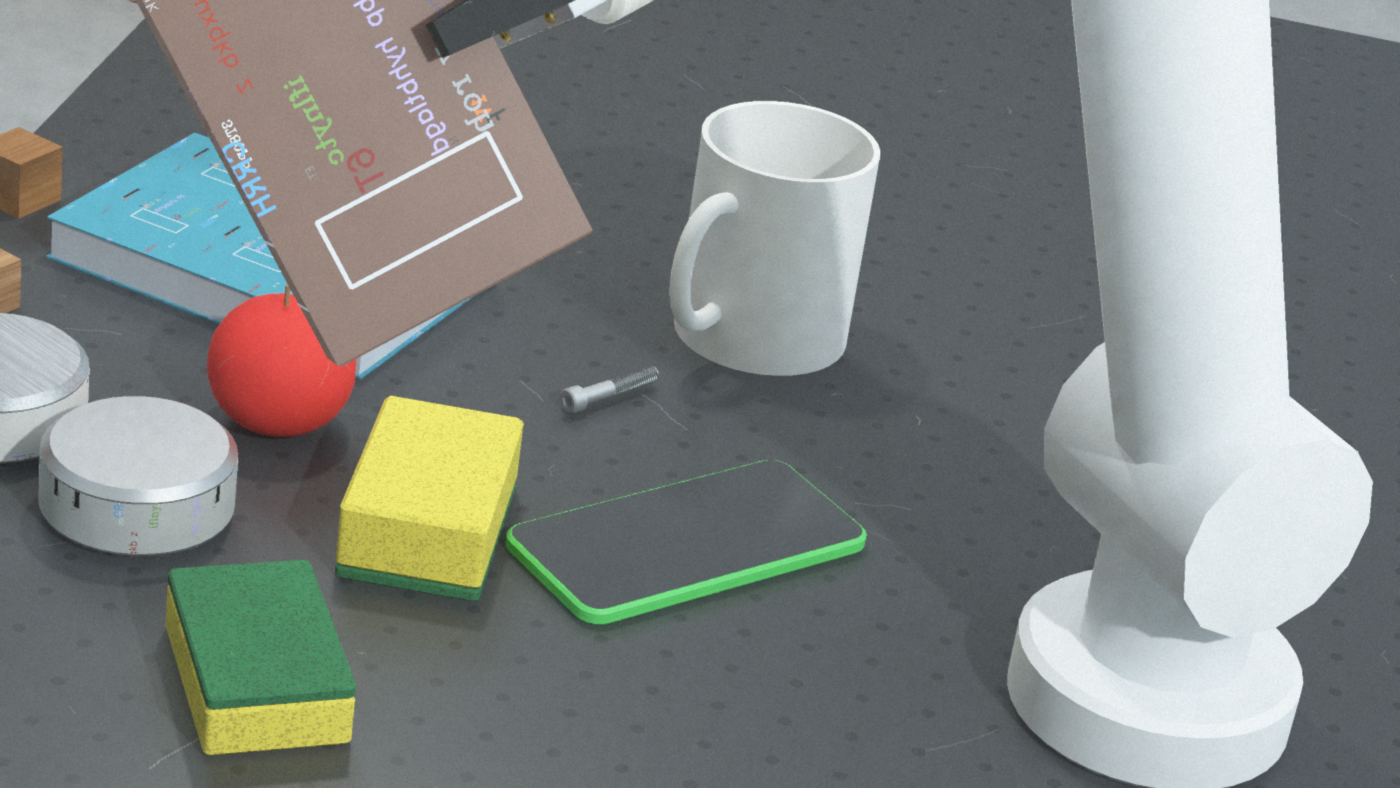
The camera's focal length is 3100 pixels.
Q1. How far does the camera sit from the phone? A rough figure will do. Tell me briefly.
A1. 5 ft, roughly.

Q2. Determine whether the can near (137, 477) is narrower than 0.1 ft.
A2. no

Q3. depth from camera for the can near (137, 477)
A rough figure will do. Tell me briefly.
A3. Close to 4 ft.

